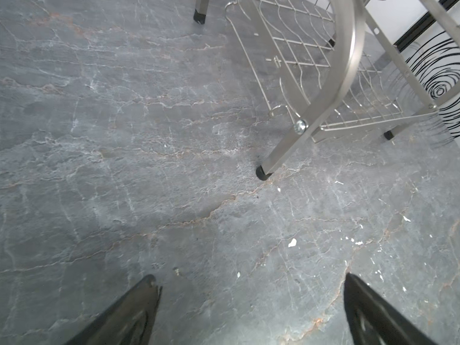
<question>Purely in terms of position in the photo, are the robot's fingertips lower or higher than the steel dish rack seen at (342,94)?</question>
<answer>Lower</answer>
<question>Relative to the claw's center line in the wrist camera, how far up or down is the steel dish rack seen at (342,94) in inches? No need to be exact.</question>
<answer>3 inches up</answer>
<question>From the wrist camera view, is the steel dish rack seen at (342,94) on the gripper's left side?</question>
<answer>Nope</answer>
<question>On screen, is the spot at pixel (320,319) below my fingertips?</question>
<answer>Yep</answer>
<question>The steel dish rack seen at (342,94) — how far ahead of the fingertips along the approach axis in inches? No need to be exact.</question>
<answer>3 inches</answer>
